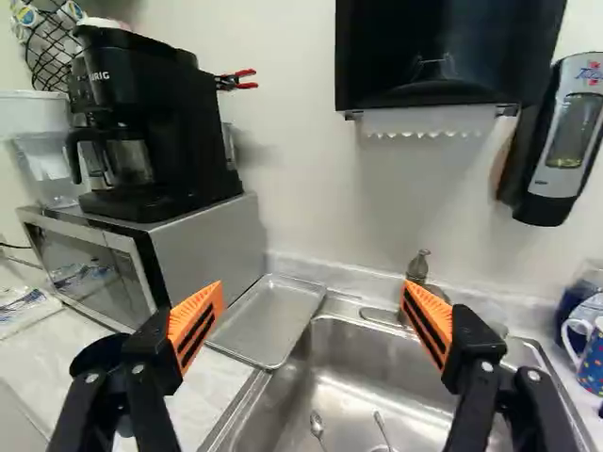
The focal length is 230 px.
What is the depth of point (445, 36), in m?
0.297
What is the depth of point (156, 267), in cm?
43.0
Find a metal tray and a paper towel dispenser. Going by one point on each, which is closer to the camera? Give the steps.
Metal tray: at (258, 331), depth: about 60.0 cm
Paper towel dispenser: at (405, 52), depth: about 32.2 cm
Compare the depths: 32.2 < 60.0
Closer: paper towel dispenser
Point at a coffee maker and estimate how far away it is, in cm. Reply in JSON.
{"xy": [145, 101], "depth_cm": 40.1}
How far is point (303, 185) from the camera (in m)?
0.702
